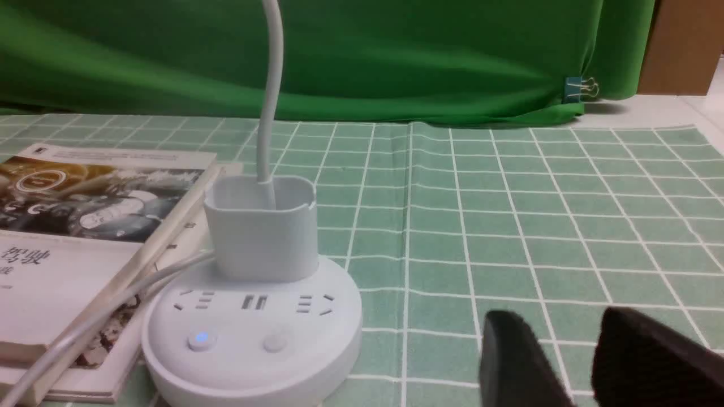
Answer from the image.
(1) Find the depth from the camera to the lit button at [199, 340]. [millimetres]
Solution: 295 mm
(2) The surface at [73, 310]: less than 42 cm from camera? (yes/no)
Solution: yes
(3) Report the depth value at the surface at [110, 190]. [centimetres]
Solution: 43.0 cm
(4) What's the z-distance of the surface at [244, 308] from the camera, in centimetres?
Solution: 31.9 cm
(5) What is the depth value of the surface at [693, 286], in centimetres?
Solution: 39.2 cm
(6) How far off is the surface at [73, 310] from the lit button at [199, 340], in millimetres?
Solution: 82 mm
